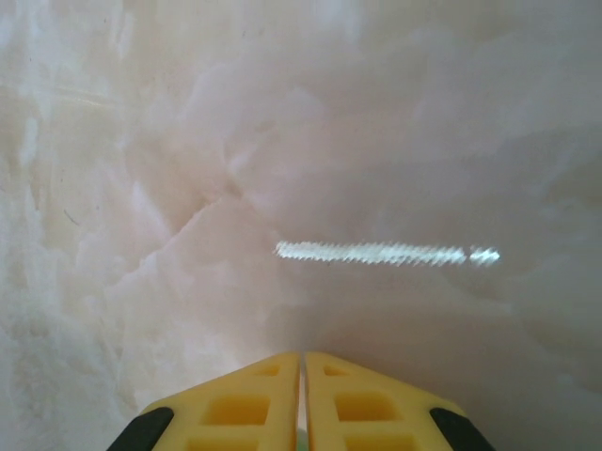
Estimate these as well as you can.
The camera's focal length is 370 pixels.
[request] Is it the point at (38, 183) or the point at (471, 349) that's closer to the camera? Answer in JSON.
[reply] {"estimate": "point at (471, 349)"}
[request] Is it the point at (560, 404) or the point at (283, 265) that's closer to the camera? Answer in JSON.
[reply] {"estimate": "point at (560, 404)"}
[request] Is it the point at (162, 77) or the point at (419, 314) that's closer to the camera? Answer in JSON.
[reply] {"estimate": "point at (419, 314)"}
